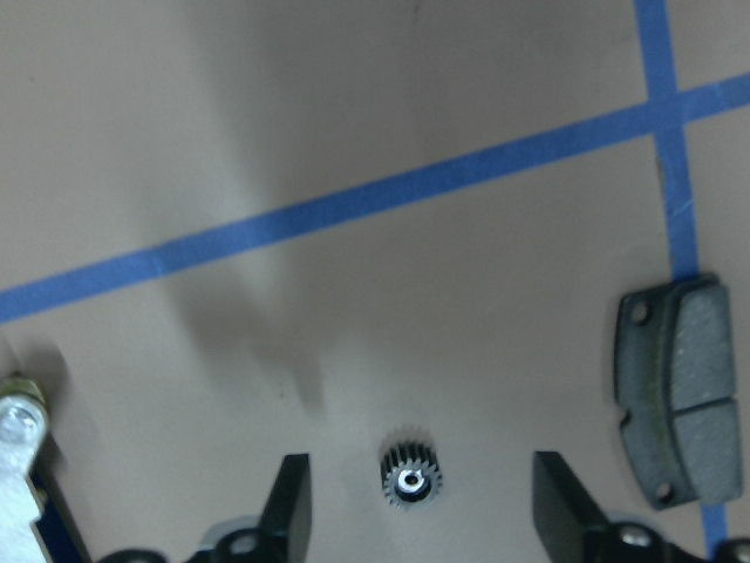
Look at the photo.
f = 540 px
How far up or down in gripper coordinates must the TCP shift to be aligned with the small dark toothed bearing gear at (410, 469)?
down: 20 mm
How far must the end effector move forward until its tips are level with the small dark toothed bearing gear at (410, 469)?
around 49 mm
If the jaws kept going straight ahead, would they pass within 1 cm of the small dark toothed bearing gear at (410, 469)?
no
